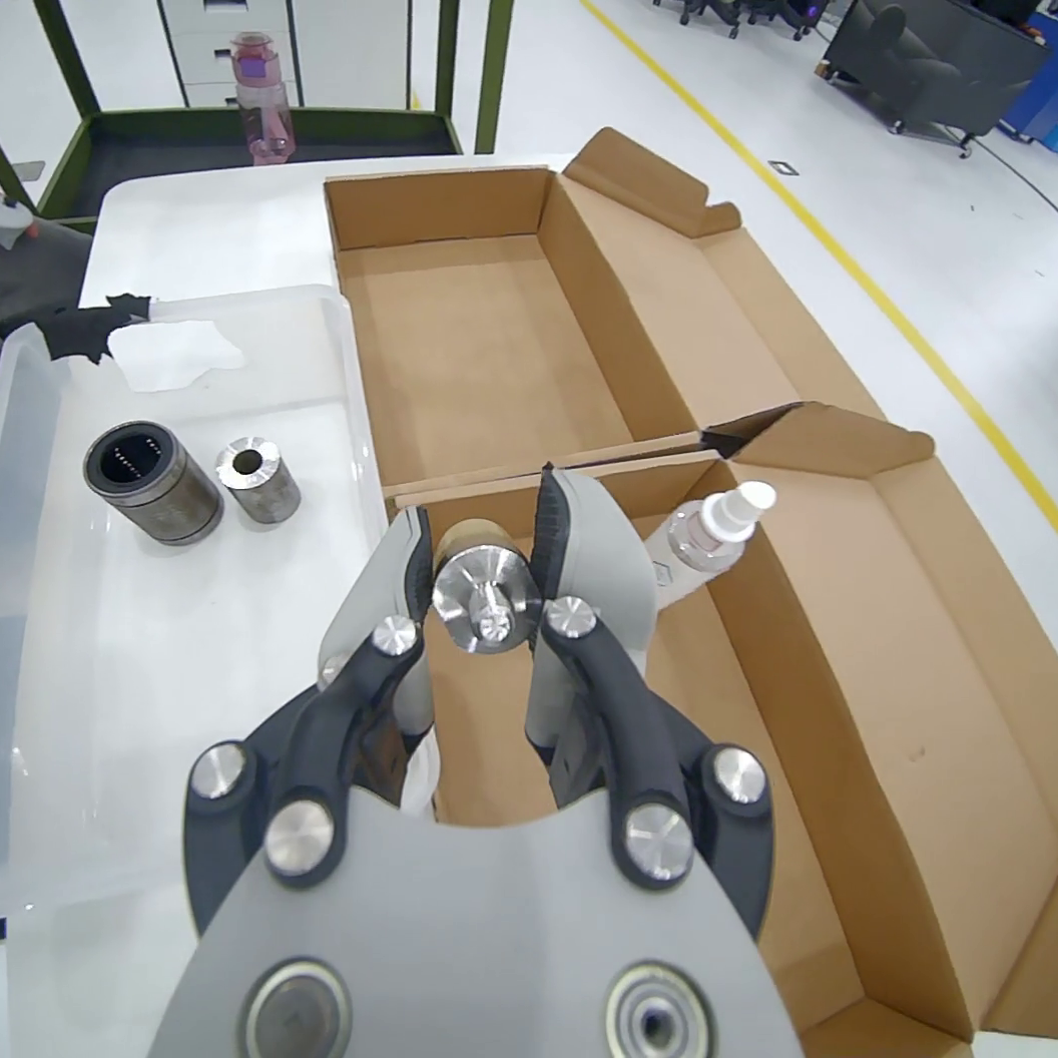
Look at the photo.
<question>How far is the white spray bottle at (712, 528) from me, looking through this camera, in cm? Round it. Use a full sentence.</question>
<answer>From the viewpoint of this photo, the white spray bottle at (712, 528) is 22 centimeters away.</answer>
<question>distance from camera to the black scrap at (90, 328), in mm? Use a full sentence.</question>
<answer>Measured from the camera, the black scrap at (90, 328) is 274 millimeters away.</answer>
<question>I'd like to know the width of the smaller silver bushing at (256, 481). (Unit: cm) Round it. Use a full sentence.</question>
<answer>The span of the smaller silver bushing at (256, 481) from edge to edge is 3 centimeters.</answer>
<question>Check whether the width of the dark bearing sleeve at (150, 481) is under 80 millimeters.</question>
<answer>Yes.</answer>
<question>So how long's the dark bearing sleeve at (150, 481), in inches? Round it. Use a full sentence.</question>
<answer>Judging from the image, the dark bearing sleeve at (150, 481) is about 3 inches long.</answer>
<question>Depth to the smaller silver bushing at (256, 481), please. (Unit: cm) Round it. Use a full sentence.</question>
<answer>The range from the camera to the smaller silver bushing at (256, 481) is 29 centimeters.</answer>
